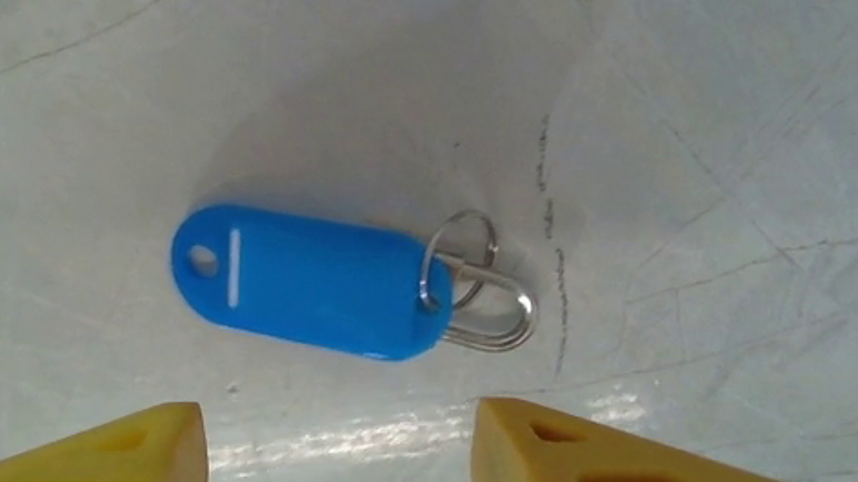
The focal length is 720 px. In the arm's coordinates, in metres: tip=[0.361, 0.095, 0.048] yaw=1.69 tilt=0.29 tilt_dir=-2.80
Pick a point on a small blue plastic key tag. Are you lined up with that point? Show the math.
Small blue plastic key tag: at (308, 282)
Spot straight below the gripper: (347, 354)
Offset right in the image ≈ -0.007 m
Offset up in the image ≈ 0.012 m
Image right, in the arm's axes = (cos(yaw), sin(yaw)) = (cos(1.69), sin(1.69)) = (-0.119, 0.993)
Image up, in the arm's axes = (-sin(yaw), cos(yaw)) = (-0.993, -0.119)
Move = offset right × image right + offset up × image up = -0.007 × (-0.119, 0.993) + 0.012 × (-0.993, -0.119) = (-0.011, -0.008) m
Target = tip + move = (0.361, 0.095) + (-0.011, -0.008) = (0.350, 0.087) m
Distance to move = √((-0.011)² + (-0.008)²) = 0.014 m
Lined up (within 0.02 m)? 0.014 < 0.02, so yes
